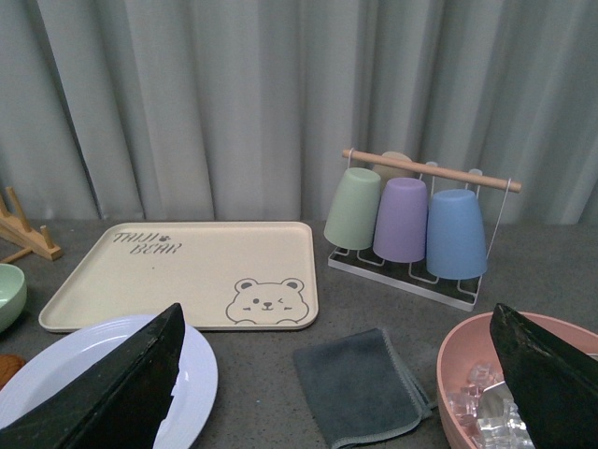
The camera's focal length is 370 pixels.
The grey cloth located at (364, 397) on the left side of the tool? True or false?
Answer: false
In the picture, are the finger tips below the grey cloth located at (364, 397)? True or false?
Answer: False.
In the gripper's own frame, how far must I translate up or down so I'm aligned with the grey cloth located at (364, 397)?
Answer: Move 289 millimeters down.
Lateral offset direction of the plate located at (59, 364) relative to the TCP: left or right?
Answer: My answer: left.
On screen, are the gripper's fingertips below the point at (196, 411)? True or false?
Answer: False.
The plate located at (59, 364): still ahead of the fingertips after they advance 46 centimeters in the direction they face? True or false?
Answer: false
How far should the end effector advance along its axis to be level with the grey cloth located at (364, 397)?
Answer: Approximately 181 millimeters.
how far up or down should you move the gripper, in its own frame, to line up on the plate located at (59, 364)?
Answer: Move the gripper 267 millimeters down.
